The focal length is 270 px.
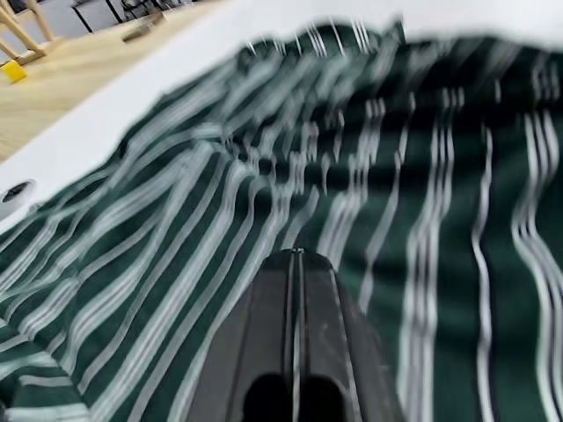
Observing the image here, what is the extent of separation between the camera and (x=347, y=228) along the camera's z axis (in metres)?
0.141

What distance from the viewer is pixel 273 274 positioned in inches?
2.91

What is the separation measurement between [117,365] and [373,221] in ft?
0.495

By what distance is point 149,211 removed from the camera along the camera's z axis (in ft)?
0.602

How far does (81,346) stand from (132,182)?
0.375 feet

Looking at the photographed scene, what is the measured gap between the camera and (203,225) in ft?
0.561

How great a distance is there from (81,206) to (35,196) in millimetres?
83

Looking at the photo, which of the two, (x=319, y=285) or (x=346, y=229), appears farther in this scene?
(x=346, y=229)

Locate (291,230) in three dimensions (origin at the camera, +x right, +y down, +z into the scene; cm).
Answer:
(0.2, 0.1, 14.3)

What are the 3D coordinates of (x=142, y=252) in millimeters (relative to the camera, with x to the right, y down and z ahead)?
(-92, 15, 169)

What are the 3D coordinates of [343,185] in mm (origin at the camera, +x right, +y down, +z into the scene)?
(35, -26, 165)

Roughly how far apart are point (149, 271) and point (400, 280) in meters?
0.140

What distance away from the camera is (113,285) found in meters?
0.161

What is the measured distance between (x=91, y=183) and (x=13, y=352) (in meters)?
0.146

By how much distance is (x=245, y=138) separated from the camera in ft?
0.728

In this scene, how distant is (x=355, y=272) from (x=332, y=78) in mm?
190

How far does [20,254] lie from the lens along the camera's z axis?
21.6 cm

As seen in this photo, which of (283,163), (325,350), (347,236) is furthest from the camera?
(283,163)

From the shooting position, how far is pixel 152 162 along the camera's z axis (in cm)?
20.8

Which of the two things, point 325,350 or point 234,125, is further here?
point 234,125

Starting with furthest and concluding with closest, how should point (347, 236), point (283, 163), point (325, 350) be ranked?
point (283, 163) → point (347, 236) → point (325, 350)

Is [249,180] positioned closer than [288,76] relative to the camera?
Yes

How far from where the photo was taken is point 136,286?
0.519 ft
